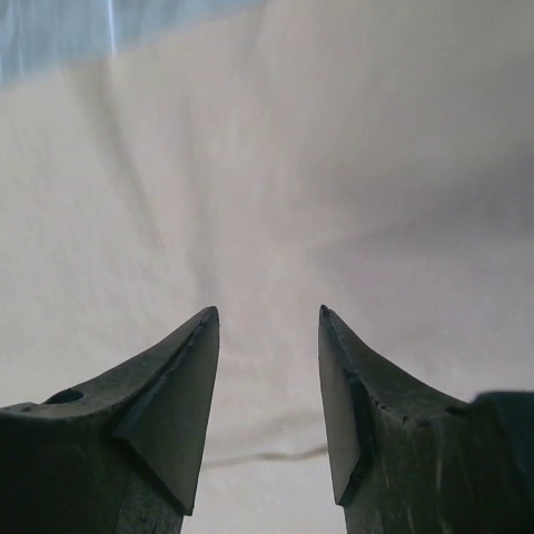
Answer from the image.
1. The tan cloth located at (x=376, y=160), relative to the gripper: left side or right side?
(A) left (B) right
(B)
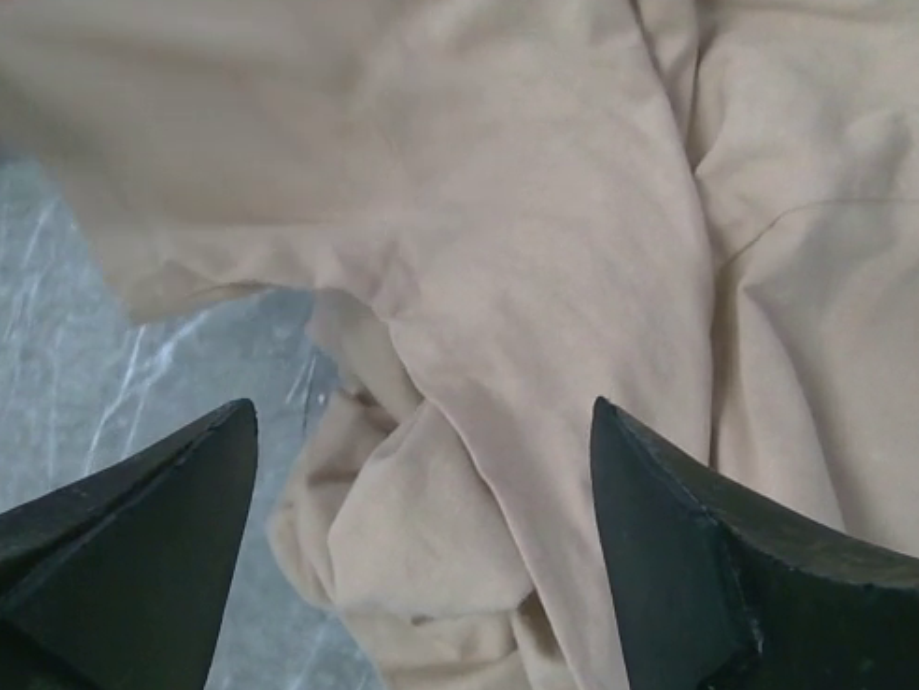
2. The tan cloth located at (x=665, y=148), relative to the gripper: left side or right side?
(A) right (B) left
(A)
